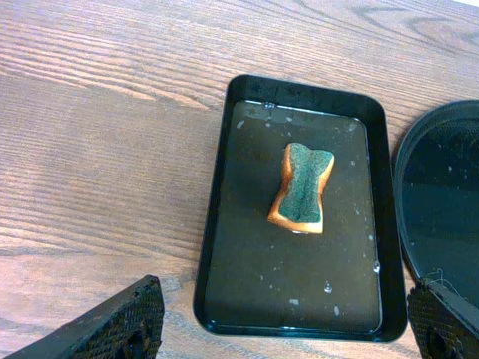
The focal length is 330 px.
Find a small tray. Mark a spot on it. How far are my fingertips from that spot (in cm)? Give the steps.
Where the fingertips would meet: pixel (284, 294), depth ≈ 9.5 cm
Small tray: pixel (289, 284), depth ≈ 31.2 cm
Ahead = object depth − fingertip depth = 31.2 − 9.5 = 21.7 cm
Right of the fingertips ≈ 0.3 cm
Down from the fingertips ≈ 6.7 cm
Total distance = √(ahead² + right² + down²) = √(21.7² + 0.3² + 6.7²) = 22.7 cm
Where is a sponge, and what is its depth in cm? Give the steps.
Position in the image: (296, 213)
Edges: (293, 231), (314, 150)
Size in the image = √((314 − 293)² + (231 − 150)²) = 84 px
True size ≈ 8.8 cm
Depth = focal length × true size / size in the image = 330 × 8.8 / 84 = 34.6 cm
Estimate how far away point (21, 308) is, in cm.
26.1
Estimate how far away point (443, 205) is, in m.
0.385
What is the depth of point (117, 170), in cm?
32.9
